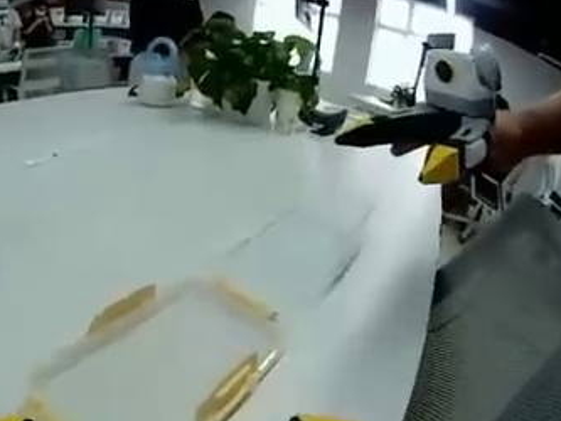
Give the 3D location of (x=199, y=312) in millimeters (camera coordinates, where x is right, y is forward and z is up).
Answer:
(-63, 274, -82)

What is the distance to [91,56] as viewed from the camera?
2.466 metres

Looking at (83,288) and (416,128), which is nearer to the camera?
(83,288)

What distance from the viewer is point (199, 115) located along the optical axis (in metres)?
0.951

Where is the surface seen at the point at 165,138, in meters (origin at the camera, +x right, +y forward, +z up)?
(-0.223, 0.682, 0.147)

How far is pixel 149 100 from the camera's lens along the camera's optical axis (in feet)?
3.119

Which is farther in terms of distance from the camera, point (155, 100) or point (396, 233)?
point (155, 100)

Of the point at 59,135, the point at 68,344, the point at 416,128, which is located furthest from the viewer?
the point at 59,135

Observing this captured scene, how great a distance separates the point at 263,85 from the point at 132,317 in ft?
2.593

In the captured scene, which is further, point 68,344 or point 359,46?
point 359,46

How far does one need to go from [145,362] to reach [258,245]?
20.2 centimetres

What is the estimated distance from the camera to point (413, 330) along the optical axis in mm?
328

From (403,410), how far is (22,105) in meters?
1.138

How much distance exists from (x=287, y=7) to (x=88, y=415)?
6470 mm

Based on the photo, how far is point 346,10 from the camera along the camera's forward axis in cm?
532.7

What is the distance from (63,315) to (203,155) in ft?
1.448

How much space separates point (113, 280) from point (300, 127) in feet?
2.921

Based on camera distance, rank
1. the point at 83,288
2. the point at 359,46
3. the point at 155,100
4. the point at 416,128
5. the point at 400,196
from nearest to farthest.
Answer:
the point at 83,288 → the point at 416,128 → the point at 400,196 → the point at 155,100 → the point at 359,46

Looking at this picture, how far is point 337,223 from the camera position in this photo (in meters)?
0.504

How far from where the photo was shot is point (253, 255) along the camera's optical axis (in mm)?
371

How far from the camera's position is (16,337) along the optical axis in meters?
0.189

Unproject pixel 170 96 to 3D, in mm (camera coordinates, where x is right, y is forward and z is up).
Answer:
(-304, 982, 341)

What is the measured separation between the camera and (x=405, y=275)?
42.5cm
